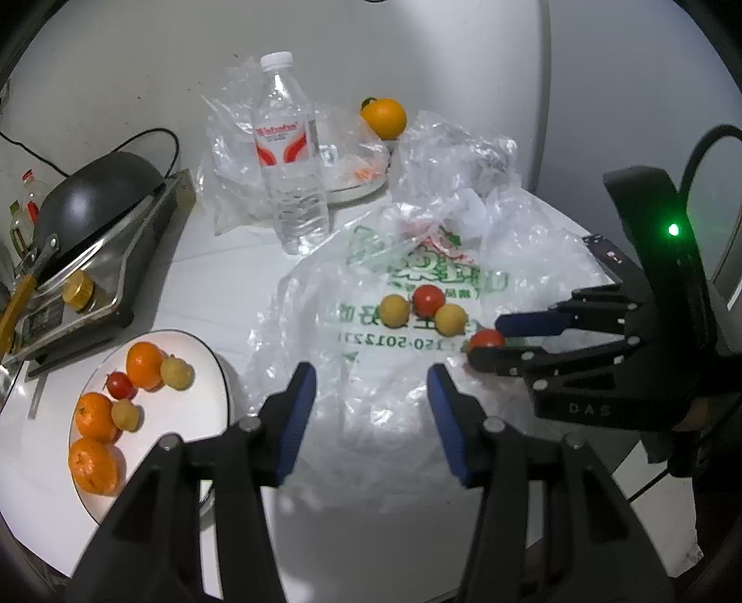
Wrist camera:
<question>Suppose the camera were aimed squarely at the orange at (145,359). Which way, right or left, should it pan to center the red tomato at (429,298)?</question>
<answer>Right.</answer>
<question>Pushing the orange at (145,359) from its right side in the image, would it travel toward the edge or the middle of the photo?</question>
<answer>The edge.</answer>
